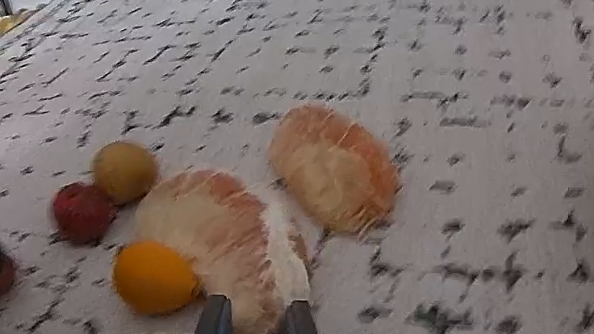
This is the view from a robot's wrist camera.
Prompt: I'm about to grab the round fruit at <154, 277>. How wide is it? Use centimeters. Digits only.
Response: 2.7

